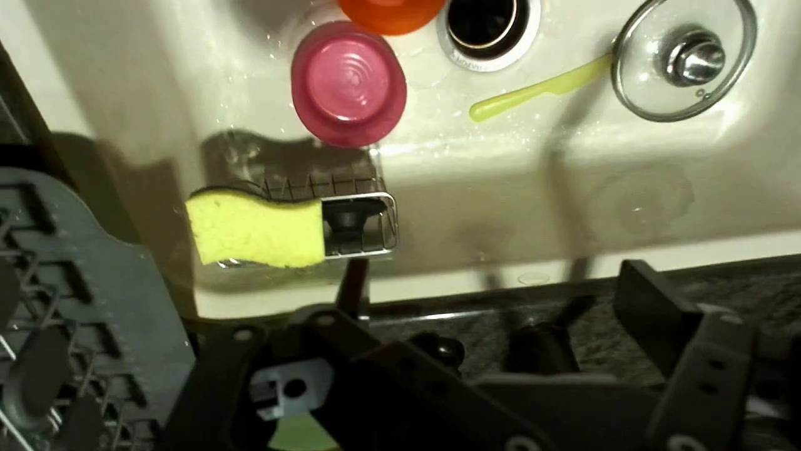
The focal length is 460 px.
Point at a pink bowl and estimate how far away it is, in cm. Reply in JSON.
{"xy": [349, 84], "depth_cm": 49.5}
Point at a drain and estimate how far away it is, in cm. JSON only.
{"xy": [527, 36], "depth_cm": 49.7}
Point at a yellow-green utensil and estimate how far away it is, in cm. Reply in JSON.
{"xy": [531, 94], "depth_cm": 52.7}
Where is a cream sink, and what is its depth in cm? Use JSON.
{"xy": [449, 287], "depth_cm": 43.8}
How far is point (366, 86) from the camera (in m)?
0.50
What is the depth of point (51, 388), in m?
0.27
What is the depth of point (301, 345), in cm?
11.2
